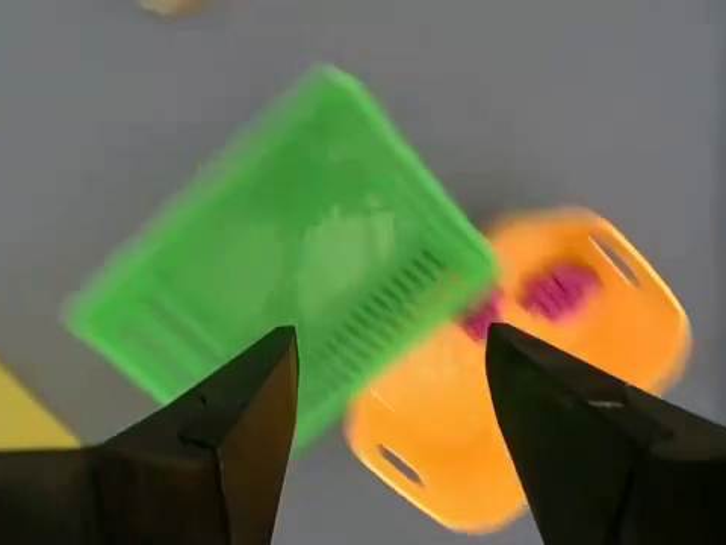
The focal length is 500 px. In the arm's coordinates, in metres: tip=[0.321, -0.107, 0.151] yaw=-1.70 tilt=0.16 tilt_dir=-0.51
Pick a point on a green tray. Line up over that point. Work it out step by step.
Green tray: at (313, 236)
Where the gripper would land: (345, 245)
Offset right in the image ≈ -0.017 m
Offset up in the image ≈ 0.005 m
Image right, in the arm's axes = (cos(yaw), sin(yaw)) = (cos(-1.70), sin(-1.70)) = (-0.129, -0.992)
Image up, in the arm's axes = (-sin(yaw), cos(yaw)) = (0.992, -0.129)
Move = offset right × image right + offset up × image up = -0.017 × (-0.129, -0.992) + 0.005 × (0.992, -0.129) = (0.007, 0.016) m
Goal = tip + move = (0.321, -0.107) + (0.007, 0.016) = (0.328, -0.091) m
Length of the move = √(0.007² + 0.016²) = 0.017 m
Lined up before the move (within 0.02 m)? 0.017 < 0.02, so yes
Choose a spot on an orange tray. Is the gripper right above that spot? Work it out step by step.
Orange tray: at (425, 439)
Where the gripper would land: (345, 245)
Offset right in the image ≈ 0.048 m
Offset up in the image ≈ -0.116 m
Image right, in the arm's axes = (cos(yaw), sin(yaw)) = (cos(-1.70), sin(-1.70)) = (-0.129, -0.992)
Image up, in the arm's axes = (-sin(yaw), cos(yaw)) = (0.992, -0.129)
Move = offset right × image right + offset up × image up = 0.048 × (-0.129, -0.992) + (-0.116) × (0.992, -0.129) = (-0.121, -0.033) m
Goal = tip + move = (0.321, -0.107) + (-0.121, -0.033) = (0.200, -0.140) m
Length of the move = √((-0.121)² + (-0.033)²) = 0.125 m
Lined up (within 0.02 m)? 0.125 ≥ 0.02, so no
